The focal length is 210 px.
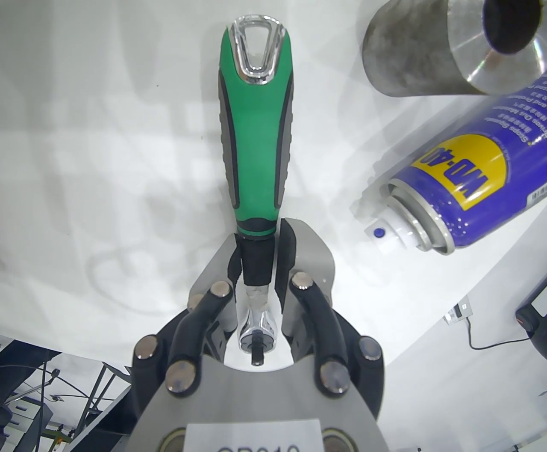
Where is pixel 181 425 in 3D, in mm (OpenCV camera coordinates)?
(-23, 53, 53)

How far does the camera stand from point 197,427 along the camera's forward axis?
5.1 cm

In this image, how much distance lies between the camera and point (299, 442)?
0.05m

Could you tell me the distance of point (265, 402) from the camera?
0.182 feet

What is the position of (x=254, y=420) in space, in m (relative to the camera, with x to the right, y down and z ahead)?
(-0.004, 0.051, 0.053)

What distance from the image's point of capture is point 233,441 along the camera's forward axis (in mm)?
50

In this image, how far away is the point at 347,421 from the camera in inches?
2.07

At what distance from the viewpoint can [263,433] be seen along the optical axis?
0.05m

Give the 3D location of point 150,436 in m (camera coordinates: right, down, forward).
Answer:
(-0.030, 0.055, 0.050)

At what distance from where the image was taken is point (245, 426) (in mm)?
52

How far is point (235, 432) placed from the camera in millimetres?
51

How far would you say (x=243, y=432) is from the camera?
5.1cm
